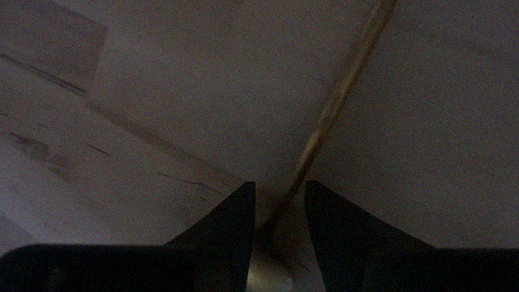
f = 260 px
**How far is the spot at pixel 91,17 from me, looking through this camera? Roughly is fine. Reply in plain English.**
Maybe 12 centimetres.

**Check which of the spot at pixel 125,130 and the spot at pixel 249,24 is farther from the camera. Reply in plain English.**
I think the spot at pixel 125,130.

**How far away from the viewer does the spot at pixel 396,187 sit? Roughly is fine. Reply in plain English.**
The depth is 9 centimetres.

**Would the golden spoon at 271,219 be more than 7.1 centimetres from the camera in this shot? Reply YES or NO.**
YES

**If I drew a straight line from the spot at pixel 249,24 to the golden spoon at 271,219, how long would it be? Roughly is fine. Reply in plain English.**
I'd say 8 centimetres.

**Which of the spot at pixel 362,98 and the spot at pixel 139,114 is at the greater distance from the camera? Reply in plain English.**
Looks like the spot at pixel 139,114.

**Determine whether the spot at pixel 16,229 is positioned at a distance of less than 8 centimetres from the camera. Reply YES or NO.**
NO

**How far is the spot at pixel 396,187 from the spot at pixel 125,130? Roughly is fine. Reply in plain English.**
Around 12 centimetres.

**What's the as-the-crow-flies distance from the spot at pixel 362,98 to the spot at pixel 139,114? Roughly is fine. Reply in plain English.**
About 9 centimetres apart.

